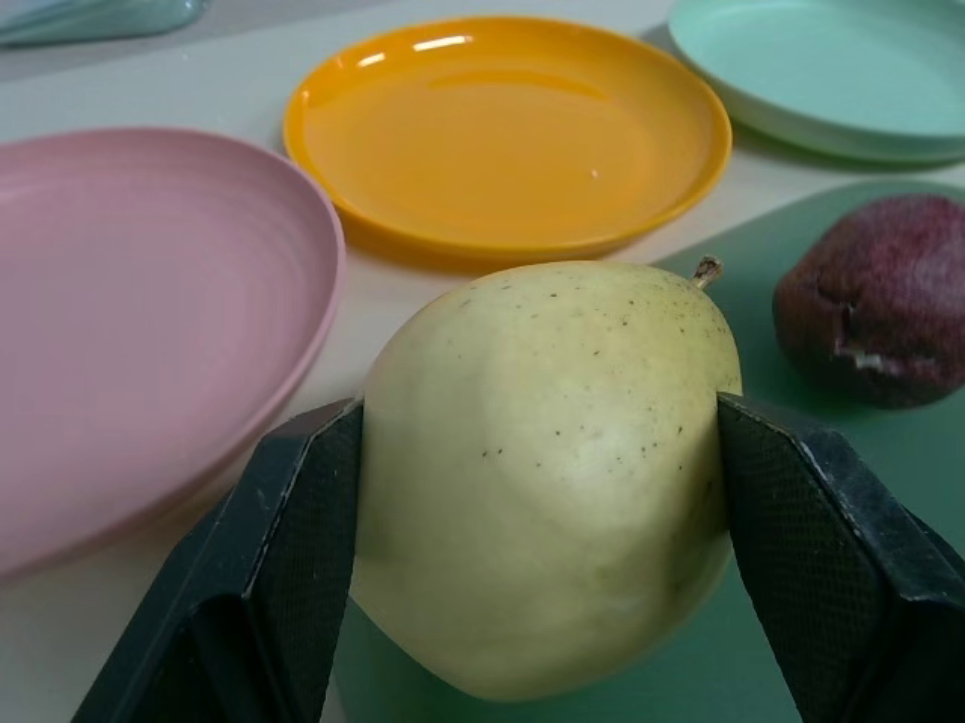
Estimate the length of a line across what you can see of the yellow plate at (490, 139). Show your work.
Real size ≈ 19.4 cm
Edge pixels: (285, 139), (730, 139)
Size in pixels = 730 - 285 = 445 px
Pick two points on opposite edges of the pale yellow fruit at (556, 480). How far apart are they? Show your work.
Real size ≈ 5.7 cm
Edge pixels: (363, 470), (721, 490)
Size in pixels = sqrt((721 - 363)^2 + (490 - 470)^2) = 359 px
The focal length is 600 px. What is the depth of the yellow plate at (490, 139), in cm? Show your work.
Depth = focal length * real size / size in pixels = 600 * 19.4 / 445 = 26.2 cm
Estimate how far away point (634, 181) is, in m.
0.262
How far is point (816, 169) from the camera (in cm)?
27.4
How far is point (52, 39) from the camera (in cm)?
36.4
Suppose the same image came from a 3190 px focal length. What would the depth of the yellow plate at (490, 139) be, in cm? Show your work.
Depth = focal length * real size / size in pixels = 3190 * 19.4 / 445 = 139.1 cm
